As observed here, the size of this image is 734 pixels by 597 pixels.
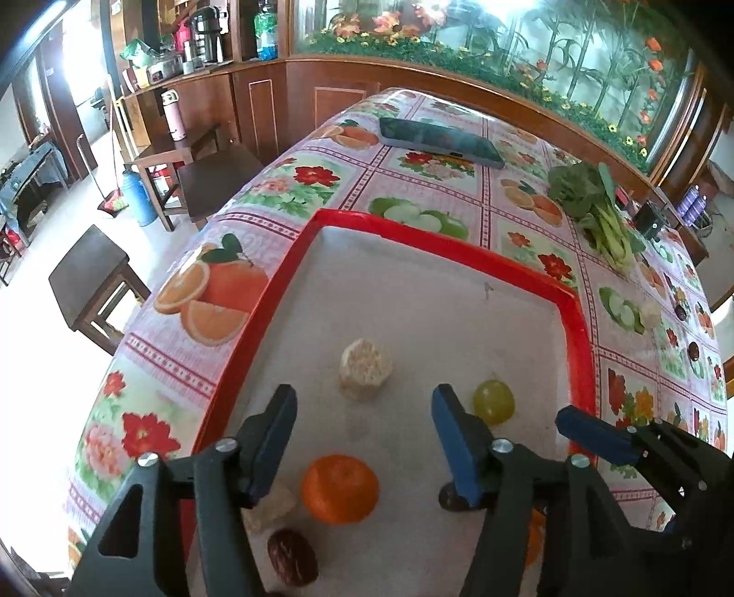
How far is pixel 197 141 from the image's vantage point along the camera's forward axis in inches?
33.89

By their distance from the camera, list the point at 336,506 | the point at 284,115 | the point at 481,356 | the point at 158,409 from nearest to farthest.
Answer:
the point at 336,506 → the point at 158,409 → the point at 481,356 → the point at 284,115

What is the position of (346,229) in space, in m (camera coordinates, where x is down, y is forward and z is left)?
(-0.058, 0.184, 0.012)

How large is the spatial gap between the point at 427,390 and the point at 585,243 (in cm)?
27.6

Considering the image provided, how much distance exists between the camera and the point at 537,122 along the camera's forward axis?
77.0 cm

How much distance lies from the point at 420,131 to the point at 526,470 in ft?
1.217

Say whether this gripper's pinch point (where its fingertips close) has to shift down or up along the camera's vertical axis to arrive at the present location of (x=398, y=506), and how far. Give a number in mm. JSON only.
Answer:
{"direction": "down", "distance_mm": 61}

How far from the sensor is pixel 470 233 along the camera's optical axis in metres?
0.227

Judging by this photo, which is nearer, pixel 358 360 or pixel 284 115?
pixel 358 360

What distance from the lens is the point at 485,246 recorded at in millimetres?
220

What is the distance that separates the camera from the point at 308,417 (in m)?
0.139

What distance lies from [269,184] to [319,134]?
12.2 centimetres

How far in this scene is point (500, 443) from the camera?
75 mm

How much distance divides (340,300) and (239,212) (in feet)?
0.384

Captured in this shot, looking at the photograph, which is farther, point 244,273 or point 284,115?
point 284,115

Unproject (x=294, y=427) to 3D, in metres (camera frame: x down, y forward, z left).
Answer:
(0.057, 0.135, 0.036)

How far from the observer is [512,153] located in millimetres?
335

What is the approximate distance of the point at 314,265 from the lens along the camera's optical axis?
0.184 m

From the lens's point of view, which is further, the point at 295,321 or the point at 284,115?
the point at 284,115

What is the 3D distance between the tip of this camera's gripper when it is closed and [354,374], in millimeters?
9

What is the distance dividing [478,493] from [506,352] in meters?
0.126

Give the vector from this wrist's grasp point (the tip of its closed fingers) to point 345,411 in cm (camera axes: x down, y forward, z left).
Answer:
(1.5, 1.2, 0.9)

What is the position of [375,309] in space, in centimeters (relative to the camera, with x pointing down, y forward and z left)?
(-0.4, 17.5, -0.8)

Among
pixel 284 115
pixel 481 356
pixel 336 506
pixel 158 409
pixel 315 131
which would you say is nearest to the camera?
pixel 336 506

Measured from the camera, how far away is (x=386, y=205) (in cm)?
23.2

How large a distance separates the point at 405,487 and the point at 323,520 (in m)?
0.047

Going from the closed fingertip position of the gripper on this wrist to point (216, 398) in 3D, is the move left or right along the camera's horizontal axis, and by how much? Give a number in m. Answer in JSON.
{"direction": "left", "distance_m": 0.067}
